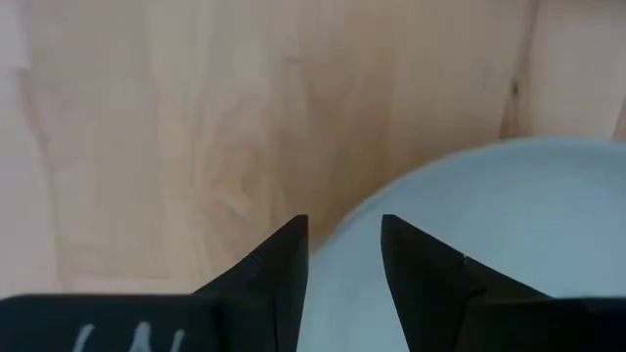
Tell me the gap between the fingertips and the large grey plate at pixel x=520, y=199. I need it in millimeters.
~79 millimeters.
